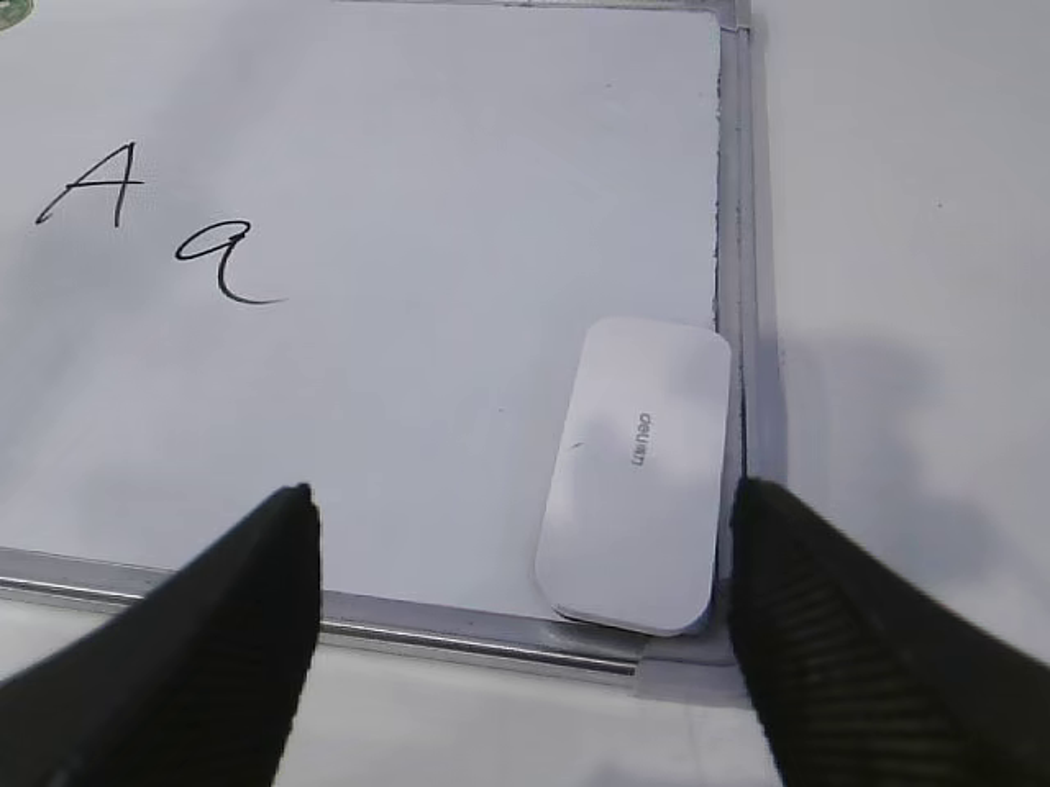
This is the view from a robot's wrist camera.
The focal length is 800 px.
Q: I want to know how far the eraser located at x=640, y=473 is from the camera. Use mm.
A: Around 305 millimeters.
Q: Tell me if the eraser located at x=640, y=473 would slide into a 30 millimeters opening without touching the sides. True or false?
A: false
